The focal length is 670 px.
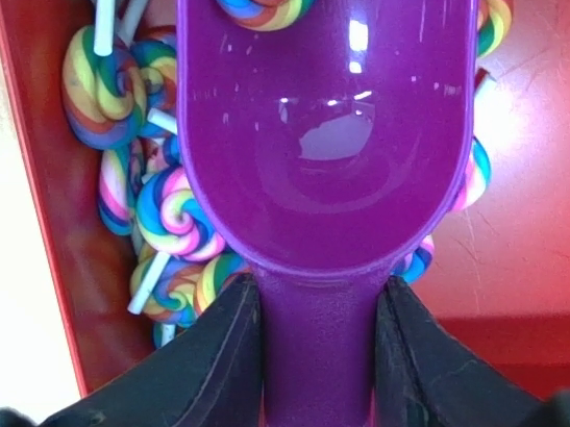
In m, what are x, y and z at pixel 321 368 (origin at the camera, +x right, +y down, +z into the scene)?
(0.007, 0.027, 0.119)

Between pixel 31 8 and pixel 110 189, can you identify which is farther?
pixel 110 189

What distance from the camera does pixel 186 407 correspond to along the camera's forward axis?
78mm

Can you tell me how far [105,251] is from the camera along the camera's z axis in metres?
0.167

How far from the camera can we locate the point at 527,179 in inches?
7.62

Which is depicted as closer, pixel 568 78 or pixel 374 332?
pixel 374 332

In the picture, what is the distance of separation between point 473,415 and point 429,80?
0.212 ft

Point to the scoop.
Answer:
[331,107]

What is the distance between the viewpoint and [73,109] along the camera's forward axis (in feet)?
0.485

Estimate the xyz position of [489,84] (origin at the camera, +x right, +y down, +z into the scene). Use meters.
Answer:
(0.056, -0.035, 0.181)

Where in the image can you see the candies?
(101,92)

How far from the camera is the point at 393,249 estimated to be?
0.114 meters

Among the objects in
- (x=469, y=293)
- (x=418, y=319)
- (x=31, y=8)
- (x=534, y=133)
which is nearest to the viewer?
(x=418, y=319)

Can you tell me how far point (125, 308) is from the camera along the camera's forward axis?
0.582 ft

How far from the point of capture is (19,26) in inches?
5.22

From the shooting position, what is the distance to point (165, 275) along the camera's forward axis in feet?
0.580

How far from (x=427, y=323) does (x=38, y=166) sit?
8.5 centimetres

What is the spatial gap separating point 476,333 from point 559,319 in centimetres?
2.6

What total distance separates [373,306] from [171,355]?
0.040m
